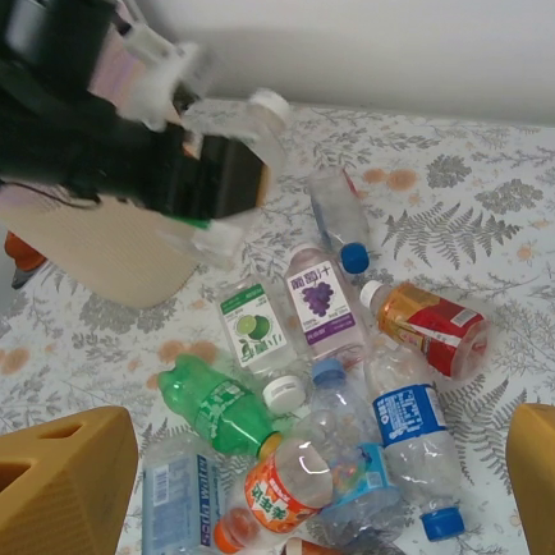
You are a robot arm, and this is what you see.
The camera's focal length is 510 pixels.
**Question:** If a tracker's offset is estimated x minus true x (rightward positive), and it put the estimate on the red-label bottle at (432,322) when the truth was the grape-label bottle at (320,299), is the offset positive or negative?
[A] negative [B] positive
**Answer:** [B] positive

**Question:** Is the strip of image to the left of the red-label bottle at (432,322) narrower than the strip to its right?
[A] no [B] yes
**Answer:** [A] no

